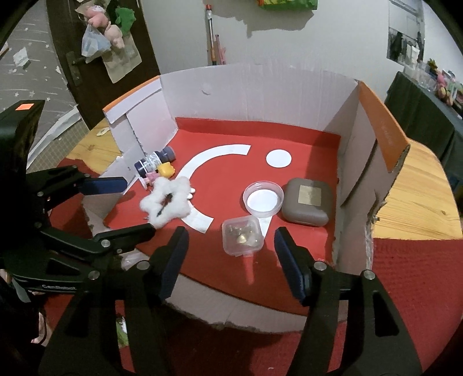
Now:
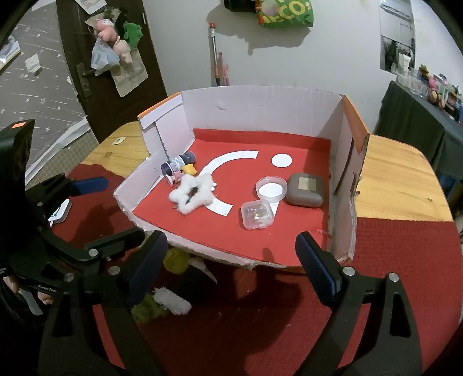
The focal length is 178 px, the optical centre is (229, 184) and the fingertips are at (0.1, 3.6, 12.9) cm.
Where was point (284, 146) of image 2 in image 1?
[283, 140]
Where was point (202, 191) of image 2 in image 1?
[176, 200]
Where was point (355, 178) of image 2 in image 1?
[377, 200]
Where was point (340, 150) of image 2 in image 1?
[352, 148]
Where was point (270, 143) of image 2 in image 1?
[265, 136]
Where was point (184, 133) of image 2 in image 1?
[165, 123]
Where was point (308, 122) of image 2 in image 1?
[314, 111]
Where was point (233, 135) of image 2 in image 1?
[221, 125]
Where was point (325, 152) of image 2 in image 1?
[333, 149]
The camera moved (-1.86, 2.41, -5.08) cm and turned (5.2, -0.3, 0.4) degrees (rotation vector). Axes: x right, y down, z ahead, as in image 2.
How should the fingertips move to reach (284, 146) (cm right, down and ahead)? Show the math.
Same point in image 1: (283, 140)
Lens distortion: small
With the camera's turn undone = (283, 140) rotated by (-5.2, 0.3, -0.4) degrees = (283, 156)
Disparity in y = 156 − 146 = 10 px
Pixels from centre = 156 − 184 = -28 px
Depth = (focal length × move down − pixels from centre × move ahead) ÷ disparity = (178 × 2.41 − (-28) × (-5.08)) ÷ 10 = (428.98 − 142.24) ÷ 10 = 286.74 ÷ 10 = 28.7 cm
Right of the camera ≈ 9.3 cm
Down from the camera ≈ -6.4 cm
From the fingertips = (right, down, depth) − fingertips = (9.3, -6.4, 28.7) − (0.1, 3.6, 12.9) = (9.2, -10.0, 15.8) cm
If I closed now, would that point be between the fingertips? no
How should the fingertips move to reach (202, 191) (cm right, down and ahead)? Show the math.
Same point in image 1: (176, 200)
Lens distortion: small
With the camera's turn undone = (176, 200) rotated by (-5.2, 0.3, -0.4) degrees = (177, 217)
Disparity in y = 217 − 191 = 26 px
Pixels from centre = 217 − 184 = 33 px
Depth = (focal length × move down − pixels from centre × move ahead) ÷ disparity = (178 × 2.41 − 33 × (-5.08)) ÷ 26 = (428.98 − (-167.64)) ÷ 26 = 596.62 ÷ 26 = 22.9 cm
Right of the camera = (x − centre x) × depth ÷ focal length = (202 − 229) × 22.9 ÷ 178 = -3.5 cm
Down from the camera = (y − centre y) × depth ÷ focal length = (191 − 184) × 22.9 ÷ 178 = 0.9 cm
From the fingertips = (right, down, depth) − fingertips = (-3.5, 0.9, 22.9) − (0.1, 3.6, 12.9) = (-3.6, -2.7, 10.0) cm
If I closed now, would that point be between the fingertips? no
